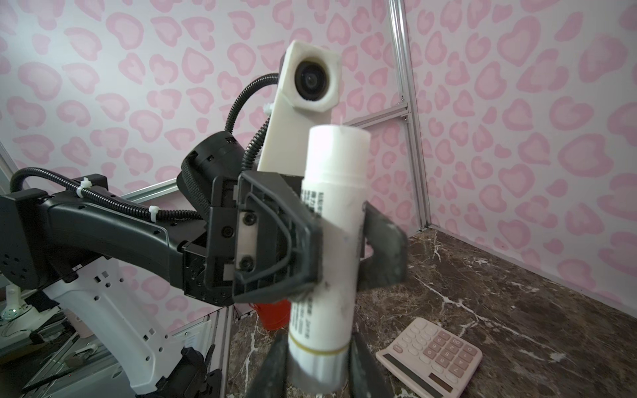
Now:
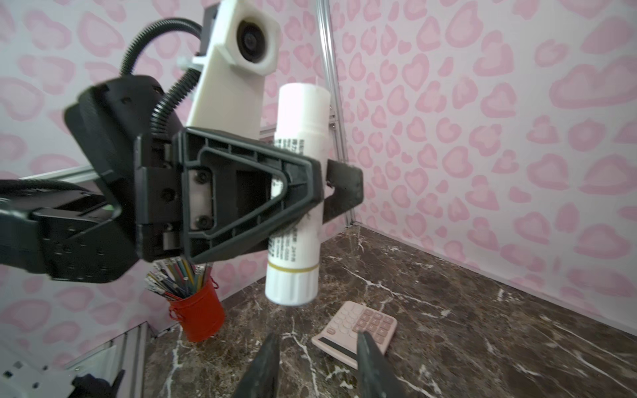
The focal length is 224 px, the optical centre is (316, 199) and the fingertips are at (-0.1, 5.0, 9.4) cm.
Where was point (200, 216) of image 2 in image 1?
[244, 257]
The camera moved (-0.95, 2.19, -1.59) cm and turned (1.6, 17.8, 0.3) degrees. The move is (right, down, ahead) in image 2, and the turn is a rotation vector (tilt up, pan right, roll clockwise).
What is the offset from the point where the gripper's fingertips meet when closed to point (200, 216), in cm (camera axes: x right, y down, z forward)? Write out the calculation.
Match in image 1: (244, 257)
Lens distortion: small
With the camera's turn undone = (244, 257) rotated by (-1.6, -17.8, -0.3) degrees = (155, 275)
Parallax in y = 275 − 216 = 59 px
Pixels from centre = 275 − 199 = 76 px
Depth = (focal length × move down − pixels from centre × move ahead) ÷ parallax = (224 × 2.19 − 76 × (-1.59)) ÷ 59 = (490.56 − (-120.84)) ÷ 59 = 611.4 ÷ 59 = 10.4 cm
Right of the camera = (x − centre x) × depth ÷ focal length = (200 − 316) × 10.4 ÷ 224 = -5.4 cm
Down from the camera = (y − centre y) × depth ÷ focal length = (216 − 199) × 10.4 ÷ 224 = 0.8 cm
Offset = (right, down, depth) − fingertips = (-5.4, 0.8, 10.4) − (-0.1, 5.0, 9.4) = (-5.3, -4.2, 1.0) cm
If I closed now, would that point be between the fingertips? no
